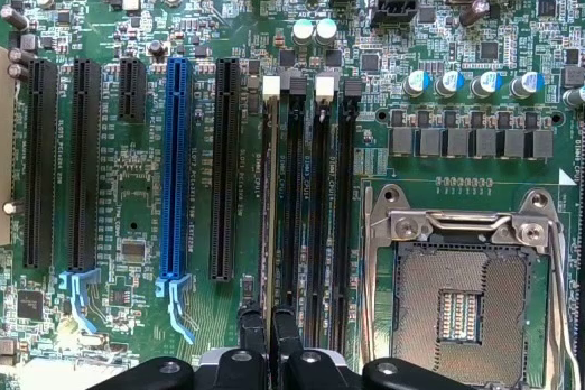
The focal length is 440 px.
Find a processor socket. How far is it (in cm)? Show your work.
Position in the image: (461, 306)
Opposite edges: (359, 298), (563, 304)
Size in pixels = sqrt((563 - 359)**2 + (304 - 298)**2) = 204 px
Physical size ~ 7.6 cm
Distance = focal length * physical size / size in pixels = 440 * 7.6 / 204 = 16.4 cm
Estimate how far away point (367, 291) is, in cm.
17.7
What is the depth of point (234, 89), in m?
0.18
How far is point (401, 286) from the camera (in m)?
0.18
